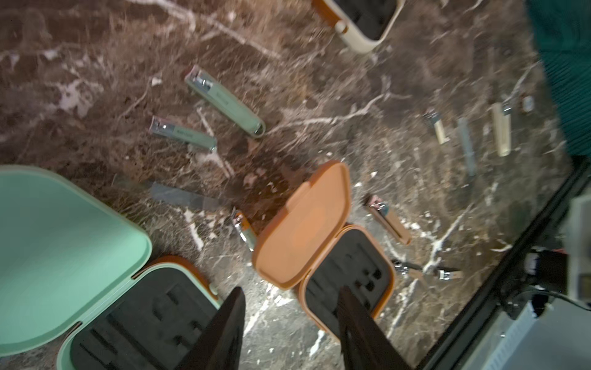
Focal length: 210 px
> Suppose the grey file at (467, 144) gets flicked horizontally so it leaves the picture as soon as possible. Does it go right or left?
right
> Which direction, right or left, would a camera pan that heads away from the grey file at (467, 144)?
left
